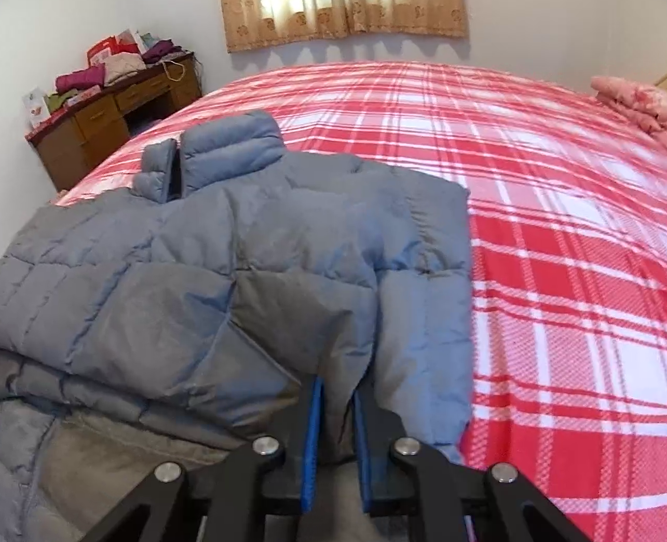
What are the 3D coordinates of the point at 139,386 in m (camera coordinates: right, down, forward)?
(-0.083, 0.047, 0.111)

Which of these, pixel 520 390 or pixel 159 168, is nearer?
pixel 520 390

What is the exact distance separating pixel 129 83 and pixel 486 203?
2009 mm

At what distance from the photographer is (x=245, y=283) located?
132mm

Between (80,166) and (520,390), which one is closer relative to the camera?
(520,390)

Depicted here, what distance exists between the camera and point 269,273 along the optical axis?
129 millimetres

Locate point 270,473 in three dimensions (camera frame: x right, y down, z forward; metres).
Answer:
(-0.015, 0.048, 0.063)

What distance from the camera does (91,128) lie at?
1168 mm

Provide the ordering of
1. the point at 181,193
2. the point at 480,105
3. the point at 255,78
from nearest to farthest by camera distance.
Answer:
the point at 181,193 < the point at 480,105 < the point at 255,78

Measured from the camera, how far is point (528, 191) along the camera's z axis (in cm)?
25.5

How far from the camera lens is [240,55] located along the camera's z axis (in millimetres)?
1775

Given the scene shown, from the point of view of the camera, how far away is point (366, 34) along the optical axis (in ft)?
5.100

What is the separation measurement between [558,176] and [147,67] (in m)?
2.154

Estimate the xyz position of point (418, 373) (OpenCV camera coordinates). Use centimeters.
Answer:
(3.1, 3.7, 10.8)

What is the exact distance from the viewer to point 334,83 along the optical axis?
2.221ft

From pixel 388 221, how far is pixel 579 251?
16.1 centimetres

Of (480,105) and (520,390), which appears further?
(480,105)

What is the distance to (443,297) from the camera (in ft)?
0.486

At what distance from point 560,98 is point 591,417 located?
2.802 ft

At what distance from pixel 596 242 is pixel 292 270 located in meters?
0.243

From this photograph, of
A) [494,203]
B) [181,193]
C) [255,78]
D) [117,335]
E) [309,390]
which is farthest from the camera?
[255,78]

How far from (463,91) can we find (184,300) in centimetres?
69.5

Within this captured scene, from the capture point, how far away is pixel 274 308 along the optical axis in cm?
12.3
